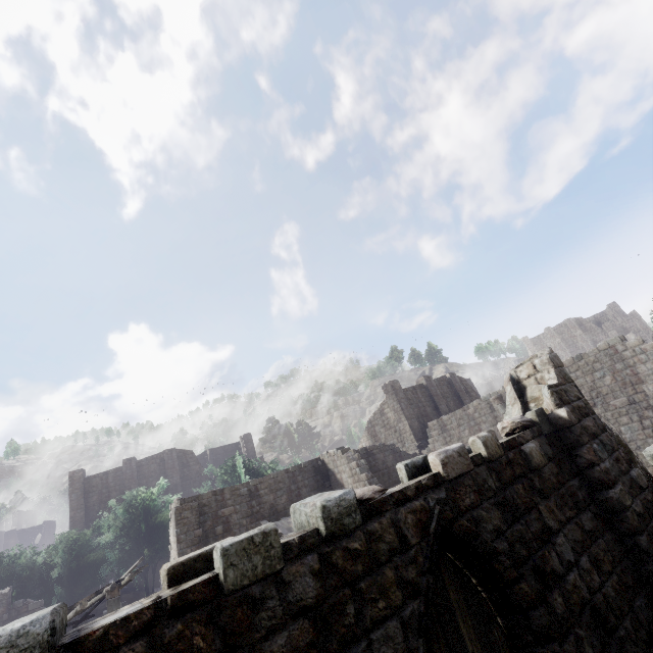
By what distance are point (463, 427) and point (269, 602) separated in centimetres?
2559

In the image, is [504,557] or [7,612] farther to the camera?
[7,612]

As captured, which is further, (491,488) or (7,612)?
(7,612)

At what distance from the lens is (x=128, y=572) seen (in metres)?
15.5

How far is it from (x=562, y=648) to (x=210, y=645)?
14.0 ft

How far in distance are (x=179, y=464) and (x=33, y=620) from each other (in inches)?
1695

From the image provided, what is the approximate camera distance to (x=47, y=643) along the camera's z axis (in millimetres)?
2098

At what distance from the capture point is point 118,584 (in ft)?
46.5

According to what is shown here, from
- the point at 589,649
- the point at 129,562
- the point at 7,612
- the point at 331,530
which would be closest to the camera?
the point at 331,530

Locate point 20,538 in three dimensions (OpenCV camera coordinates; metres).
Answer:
(-63.70, 44.13, 68.06)

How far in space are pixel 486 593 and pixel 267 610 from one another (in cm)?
309

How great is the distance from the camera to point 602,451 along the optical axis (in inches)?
240

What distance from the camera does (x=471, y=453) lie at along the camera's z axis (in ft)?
17.8

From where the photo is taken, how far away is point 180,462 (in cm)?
3947

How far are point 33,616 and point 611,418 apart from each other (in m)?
23.5

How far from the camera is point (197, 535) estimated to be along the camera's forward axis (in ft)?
60.5

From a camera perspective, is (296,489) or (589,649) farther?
(296,489)

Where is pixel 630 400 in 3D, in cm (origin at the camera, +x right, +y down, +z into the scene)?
(1589, 387, 1709)

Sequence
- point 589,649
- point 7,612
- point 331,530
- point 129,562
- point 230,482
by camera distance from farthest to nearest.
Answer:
point 230,482 > point 129,562 > point 7,612 > point 589,649 > point 331,530

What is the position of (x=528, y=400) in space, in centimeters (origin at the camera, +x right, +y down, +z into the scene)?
(465, 171, 754)

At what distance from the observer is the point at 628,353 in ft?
56.1

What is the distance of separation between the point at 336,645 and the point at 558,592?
3.42 meters

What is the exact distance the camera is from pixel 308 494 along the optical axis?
75.2 ft
